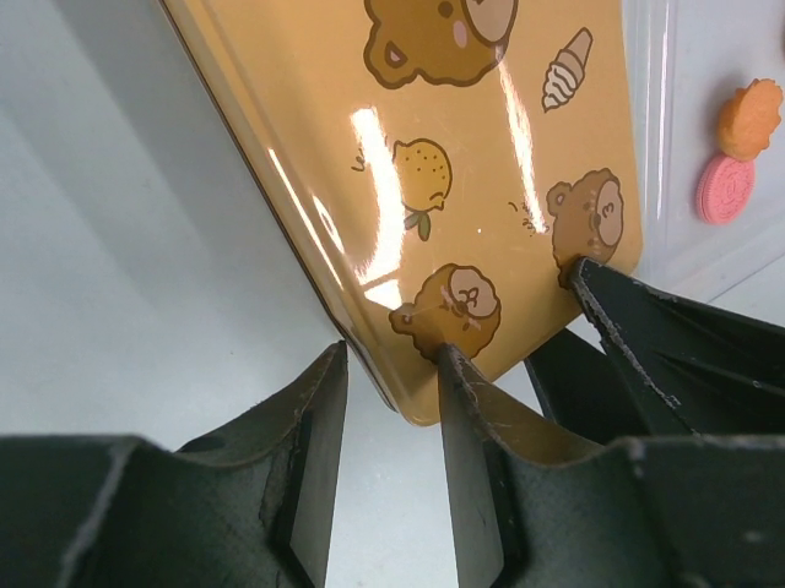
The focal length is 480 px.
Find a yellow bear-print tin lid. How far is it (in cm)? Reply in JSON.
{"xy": [437, 146], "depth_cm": 13.4}
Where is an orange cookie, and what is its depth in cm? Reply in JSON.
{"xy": [751, 119], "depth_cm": 26.5}
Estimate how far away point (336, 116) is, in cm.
12.0
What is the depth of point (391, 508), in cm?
27.1
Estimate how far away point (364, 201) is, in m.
0.13
